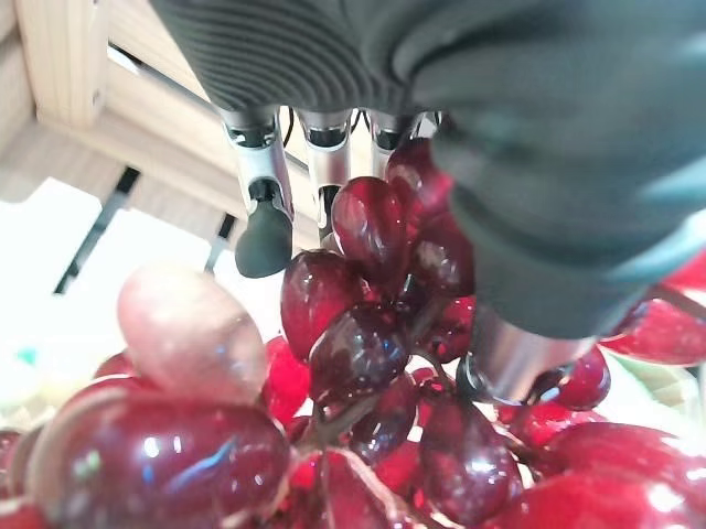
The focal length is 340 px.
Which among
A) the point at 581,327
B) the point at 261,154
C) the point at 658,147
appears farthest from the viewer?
the point at 261,154

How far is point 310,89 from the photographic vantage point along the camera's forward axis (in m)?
0.071

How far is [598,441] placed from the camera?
0.225 feet

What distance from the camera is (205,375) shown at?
66mm

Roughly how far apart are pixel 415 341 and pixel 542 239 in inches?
1.65

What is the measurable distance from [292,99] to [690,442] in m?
0.106

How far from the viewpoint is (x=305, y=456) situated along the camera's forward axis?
7.5cm

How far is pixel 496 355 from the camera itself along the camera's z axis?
74mm

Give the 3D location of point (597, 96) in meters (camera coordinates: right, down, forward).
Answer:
(0.026, -0.021, 0.039)

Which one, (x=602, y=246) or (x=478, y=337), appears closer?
(x=602, y=246)

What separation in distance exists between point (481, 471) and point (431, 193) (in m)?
0.060

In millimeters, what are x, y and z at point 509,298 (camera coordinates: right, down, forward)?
(27, 2, 62)

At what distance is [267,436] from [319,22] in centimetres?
7.1

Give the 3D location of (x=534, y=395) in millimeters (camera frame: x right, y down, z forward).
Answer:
(40, 25, 79)

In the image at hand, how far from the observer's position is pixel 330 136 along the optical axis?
0.434ft

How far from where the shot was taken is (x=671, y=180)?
0.042 metres

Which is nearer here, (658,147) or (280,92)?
(658,147)

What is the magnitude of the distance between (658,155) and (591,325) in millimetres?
31

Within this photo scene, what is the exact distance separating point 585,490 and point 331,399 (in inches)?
1.98

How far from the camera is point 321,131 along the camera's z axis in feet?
0.429

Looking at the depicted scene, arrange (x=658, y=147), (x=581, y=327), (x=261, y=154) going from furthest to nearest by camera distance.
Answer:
1. (x=261, y=154)
2. (x=581, y=327)
3. (x=658, y=147)

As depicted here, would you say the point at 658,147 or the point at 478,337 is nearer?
the point at 658,147

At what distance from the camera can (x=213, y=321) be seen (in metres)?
0.074
